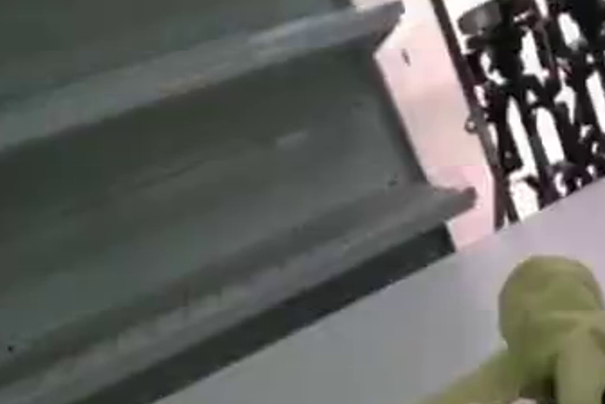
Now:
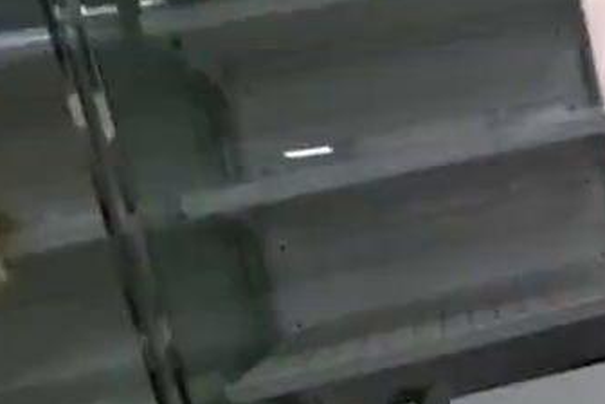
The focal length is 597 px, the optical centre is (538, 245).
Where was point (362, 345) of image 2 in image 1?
[114, 344]
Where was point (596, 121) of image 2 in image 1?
[352, 24]
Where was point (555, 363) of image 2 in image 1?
hidden
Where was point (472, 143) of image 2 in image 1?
[202, 63]
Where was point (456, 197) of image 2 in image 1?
[200, 145]
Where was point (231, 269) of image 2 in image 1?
out of view
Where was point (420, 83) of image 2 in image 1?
[111, 7]
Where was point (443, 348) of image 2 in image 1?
[227, 320]
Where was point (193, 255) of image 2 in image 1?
out of view
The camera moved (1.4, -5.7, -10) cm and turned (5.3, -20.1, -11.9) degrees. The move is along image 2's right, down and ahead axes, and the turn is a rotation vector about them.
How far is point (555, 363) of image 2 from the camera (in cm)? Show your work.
In image 1: hidden, so can't triangulate
Depth by eye: about 152.5 cm
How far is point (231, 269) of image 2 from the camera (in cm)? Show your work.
In image 1: out of view, so can't triangulate
Depth by eye: about 129.7 cm
